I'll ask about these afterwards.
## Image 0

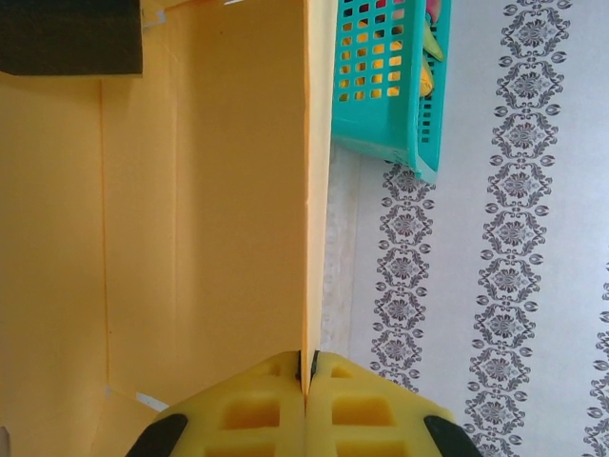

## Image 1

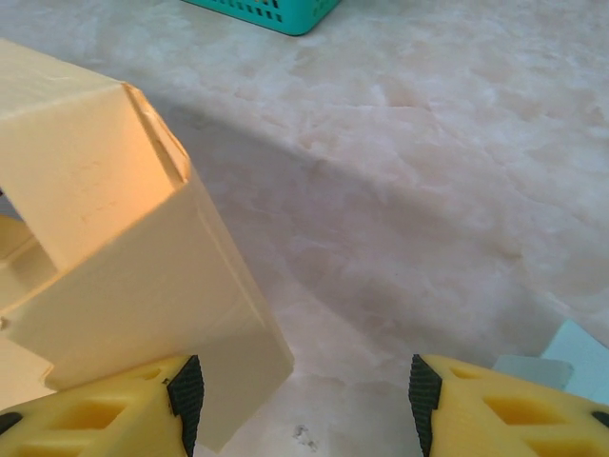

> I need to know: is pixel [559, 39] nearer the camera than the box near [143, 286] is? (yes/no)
No.
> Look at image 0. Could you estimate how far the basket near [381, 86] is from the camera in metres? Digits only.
0.270
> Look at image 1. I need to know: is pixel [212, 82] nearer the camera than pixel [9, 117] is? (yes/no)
No.
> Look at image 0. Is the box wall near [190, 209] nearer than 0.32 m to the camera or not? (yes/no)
Yes.
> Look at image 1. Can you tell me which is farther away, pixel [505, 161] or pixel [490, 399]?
pixel [505, 161]
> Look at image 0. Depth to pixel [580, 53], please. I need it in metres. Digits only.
0.422
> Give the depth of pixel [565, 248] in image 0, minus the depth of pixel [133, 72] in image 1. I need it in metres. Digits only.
0.119
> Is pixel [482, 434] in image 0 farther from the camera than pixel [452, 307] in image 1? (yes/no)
Yes.
